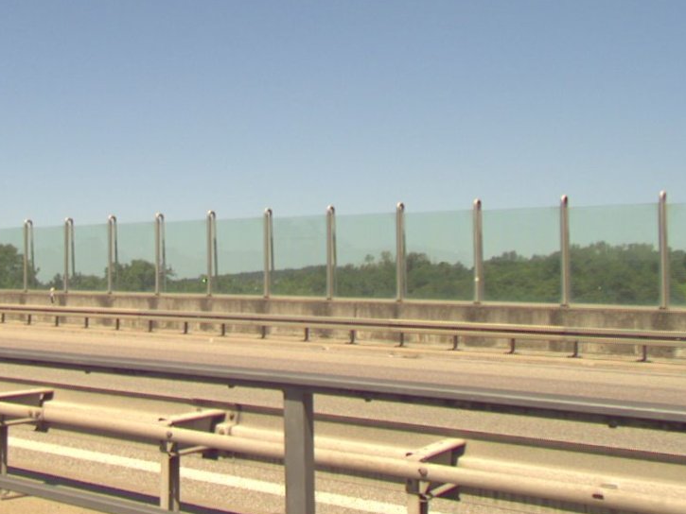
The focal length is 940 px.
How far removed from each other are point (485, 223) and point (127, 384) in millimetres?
13036

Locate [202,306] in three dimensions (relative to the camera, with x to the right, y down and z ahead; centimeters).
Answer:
(-417, 144, 2812)

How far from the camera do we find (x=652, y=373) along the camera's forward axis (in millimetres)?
20710

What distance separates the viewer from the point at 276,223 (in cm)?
2697

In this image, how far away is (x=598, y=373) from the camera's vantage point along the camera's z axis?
67.1 ft

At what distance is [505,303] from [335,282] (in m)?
4.51

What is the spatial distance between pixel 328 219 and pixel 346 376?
9714 millimetres

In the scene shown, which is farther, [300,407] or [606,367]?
[606,367]

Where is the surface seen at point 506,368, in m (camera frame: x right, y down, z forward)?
(3.21, 2.22, 20.87)

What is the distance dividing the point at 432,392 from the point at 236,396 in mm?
3200

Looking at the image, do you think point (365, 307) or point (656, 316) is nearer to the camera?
point (656, 316)

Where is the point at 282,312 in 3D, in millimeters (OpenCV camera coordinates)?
(-1733, 1506, 26860)

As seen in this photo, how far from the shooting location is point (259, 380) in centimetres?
1539

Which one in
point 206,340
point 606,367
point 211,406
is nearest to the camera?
point 211,406

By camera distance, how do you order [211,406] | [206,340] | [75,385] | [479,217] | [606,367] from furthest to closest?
[206,340] > [479,217] > [606,367] > [75,385] > [211,406]

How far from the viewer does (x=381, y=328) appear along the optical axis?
79.3 ft

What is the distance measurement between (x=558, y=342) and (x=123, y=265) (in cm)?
1405

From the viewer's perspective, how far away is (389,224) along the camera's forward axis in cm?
2553

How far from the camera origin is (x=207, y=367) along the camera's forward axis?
17.6 meters

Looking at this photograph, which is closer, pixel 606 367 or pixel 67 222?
pixel 606 367

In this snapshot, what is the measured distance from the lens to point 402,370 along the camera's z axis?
18.8 meters

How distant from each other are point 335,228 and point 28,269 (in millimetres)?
11952

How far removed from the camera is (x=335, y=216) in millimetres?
26512
